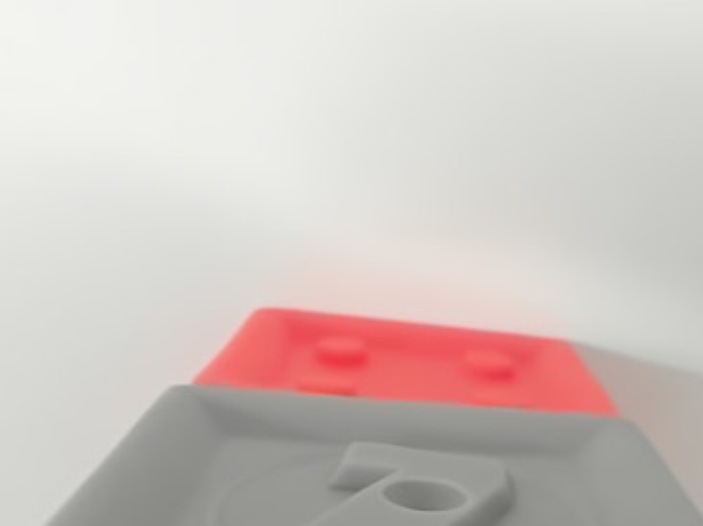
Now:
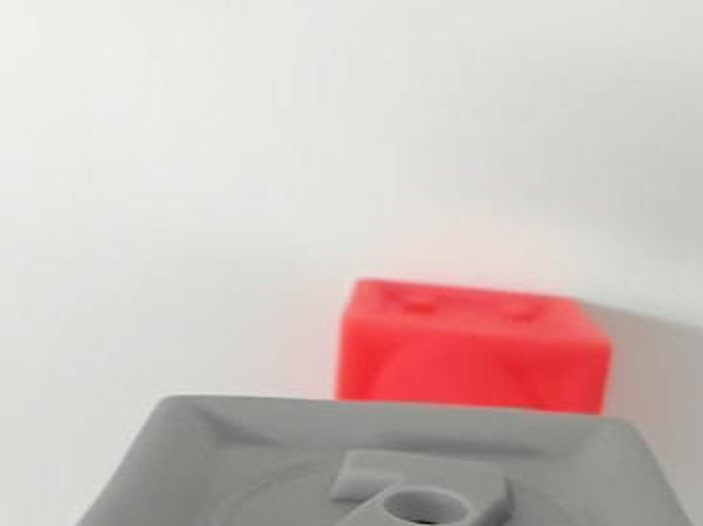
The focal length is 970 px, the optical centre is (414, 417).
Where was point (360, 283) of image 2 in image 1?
[262, 314]
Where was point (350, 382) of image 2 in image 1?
hidden
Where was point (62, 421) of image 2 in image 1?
out of view
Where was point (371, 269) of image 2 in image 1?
[277, 295]
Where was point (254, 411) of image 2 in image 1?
moved
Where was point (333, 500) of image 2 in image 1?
moved
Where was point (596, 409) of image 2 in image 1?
out of view
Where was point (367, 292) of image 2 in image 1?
[263, 333]
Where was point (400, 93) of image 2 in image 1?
[317, 30]
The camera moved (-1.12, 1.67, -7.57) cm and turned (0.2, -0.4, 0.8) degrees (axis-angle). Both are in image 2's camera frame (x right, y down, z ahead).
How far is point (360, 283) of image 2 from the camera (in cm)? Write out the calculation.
In image 1: (262, 314)
Lens distortion: small
Without the rotation = (262, 314) rotated by (-0.2, 0.4, -0.8) degrees = (268, 320)
Disparity in x = 268 - 360 = -92 px
Pixels from centre = 268 - 414 = -146 px
Depth = (focal length · move right - pixels from centre · move ahead) / disparity = (970 · (-1.12) - (-146) · (-7.57)) / (-92) = (-1086.4 - 1105.22) / (-92) = -2191.62 / (-92) = 23.8 cm
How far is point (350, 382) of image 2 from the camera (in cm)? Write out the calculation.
In image 1: hidden, so can't triangulate
Depth by eye ≈ 19.2 cm
